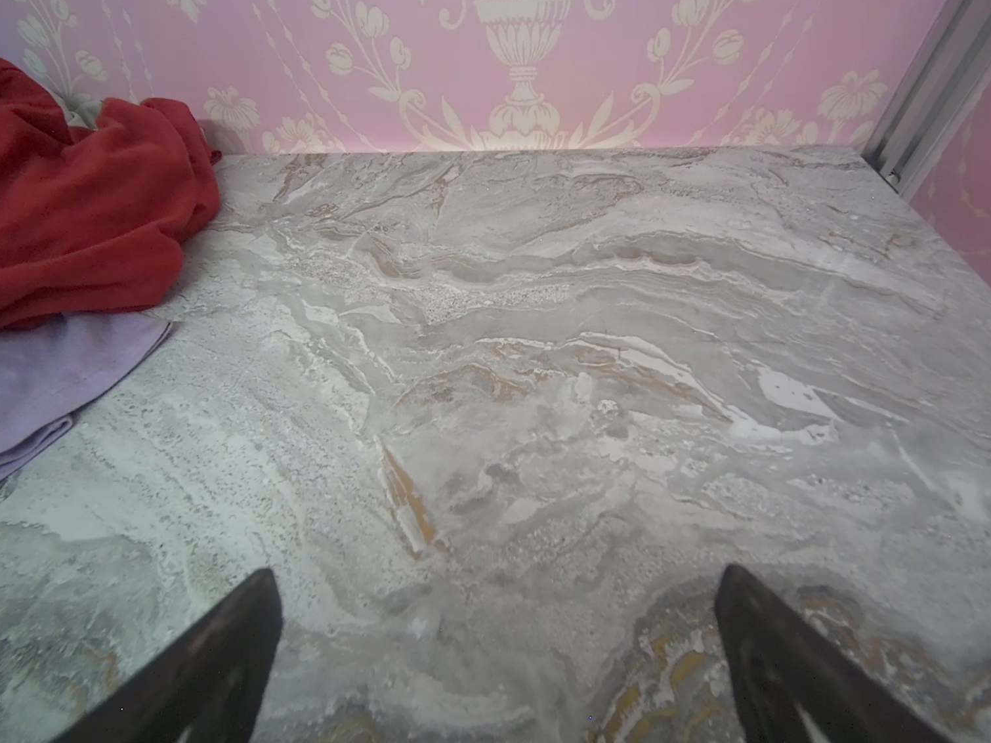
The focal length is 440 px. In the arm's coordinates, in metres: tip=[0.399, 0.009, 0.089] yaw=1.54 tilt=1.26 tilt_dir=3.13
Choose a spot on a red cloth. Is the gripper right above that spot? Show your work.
Red cloth: pixel (25, 219)
Where the gripper would land: (500, 673)
Gap right in the image ≈ -0.246 m
Gap up in the image ≈ 0.176 m
Image right, in the arm's axes = (cos(yaw), sin(yaw)) = (cos(1.54), sin(1.54)) = (0.031, 1.000)
Image up, in the arm's axes = (-sin(yaw), cos(yaw)) = (-1.000, 0.031)
Move = gap right × image right + gap up × image up = -0.246 × (0.031, 1.000) + 0.176 × (-1.000, 0.031) = (-0.184, -0.241) m
New position = tip + move = (0.399, 0.009) + (-0.184, -0.241) = (0.215, -0.232) m
Distance to move = √((-0.184)² + (-0.241)²) = 0.303 m
Lined up (within 0.02 m)? 0.303 ≥ 0.02, so no
